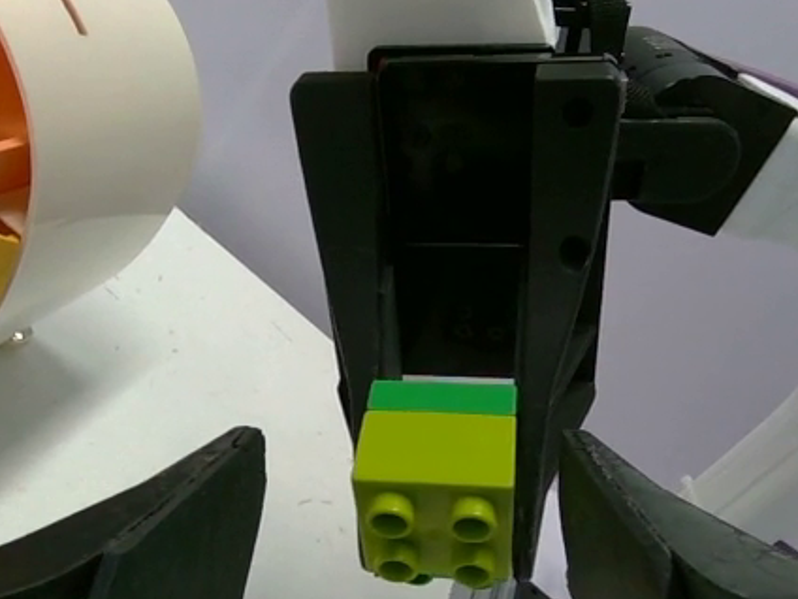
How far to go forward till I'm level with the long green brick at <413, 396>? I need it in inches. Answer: 0.5 inches
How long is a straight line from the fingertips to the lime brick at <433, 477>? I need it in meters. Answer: 0.010 meters
